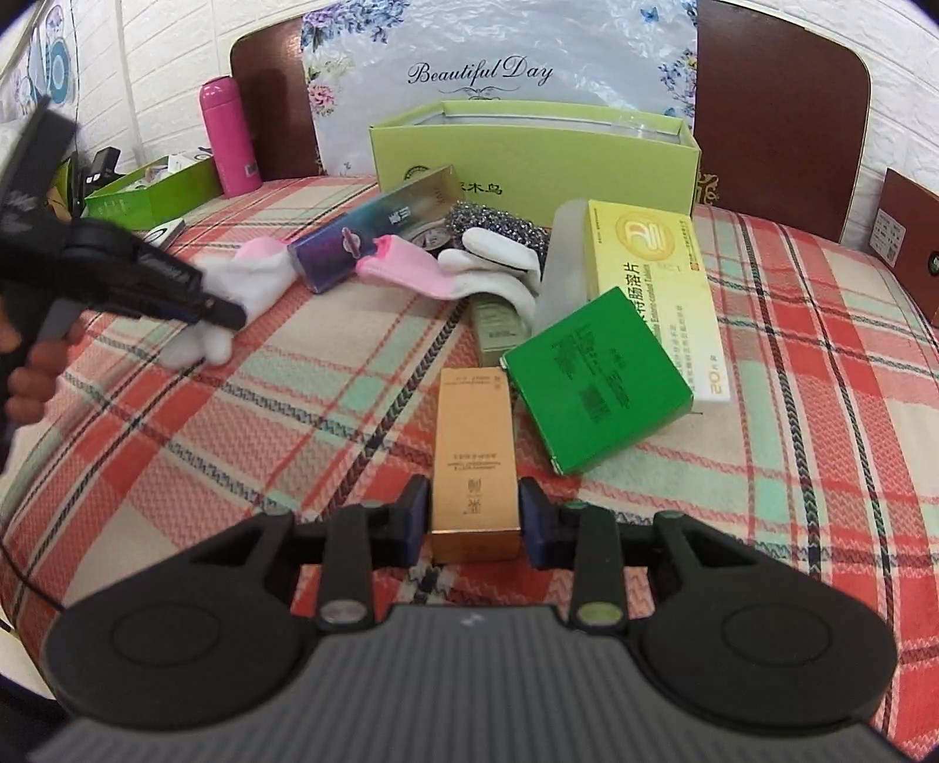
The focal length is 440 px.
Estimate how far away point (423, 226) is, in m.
0.322
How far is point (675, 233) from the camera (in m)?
0.221
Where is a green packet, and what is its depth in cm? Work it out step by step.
Location: (598, 382)
Opposite edges: (534, 420), (660, 344)
Apparent size = sqrt((660 - 534)**2 + (420 - 344)**2) = 147 px
Physical size ~ 6.1 cm
Distance = focal length * physical size / apparent size = 440 * 6.1 / 147 = 18.3 cm
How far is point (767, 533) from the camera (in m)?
0.146
